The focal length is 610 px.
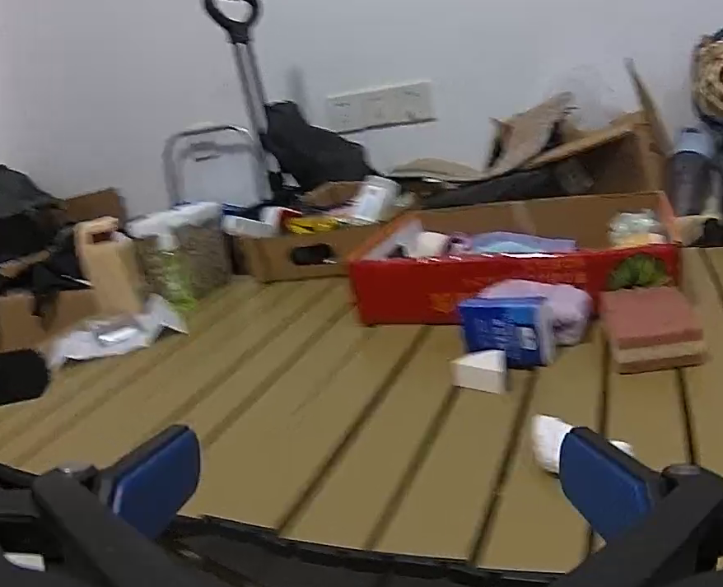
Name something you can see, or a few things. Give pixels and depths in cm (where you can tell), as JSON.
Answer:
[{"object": "small white scrap", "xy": [546, 437]}, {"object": "lilac cloth", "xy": [565, 310], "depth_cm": 49.4}]

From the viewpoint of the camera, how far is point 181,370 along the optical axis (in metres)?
0.627

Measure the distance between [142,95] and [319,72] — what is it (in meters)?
0.553

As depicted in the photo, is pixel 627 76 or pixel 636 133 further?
pixel 627 76

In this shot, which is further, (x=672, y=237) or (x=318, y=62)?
(x=318, y=62)

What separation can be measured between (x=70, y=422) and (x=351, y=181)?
776 millimetres

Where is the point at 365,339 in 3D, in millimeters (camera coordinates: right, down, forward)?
(4, 46, 612)

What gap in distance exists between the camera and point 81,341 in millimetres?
784

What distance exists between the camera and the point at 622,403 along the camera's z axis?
0.399 metres

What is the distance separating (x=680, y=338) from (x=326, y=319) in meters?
0.392

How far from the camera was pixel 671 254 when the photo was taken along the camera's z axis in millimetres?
489

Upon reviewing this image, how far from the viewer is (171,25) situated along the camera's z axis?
147.6 cm

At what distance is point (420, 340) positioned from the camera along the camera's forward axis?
583 millimetres

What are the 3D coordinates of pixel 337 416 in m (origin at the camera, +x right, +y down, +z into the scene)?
(-0.019, 0.095, 0.469)

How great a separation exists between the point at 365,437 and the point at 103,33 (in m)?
1.606

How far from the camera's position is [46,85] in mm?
1694

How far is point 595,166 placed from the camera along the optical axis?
0.871 m

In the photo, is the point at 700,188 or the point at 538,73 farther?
the point at 538,73
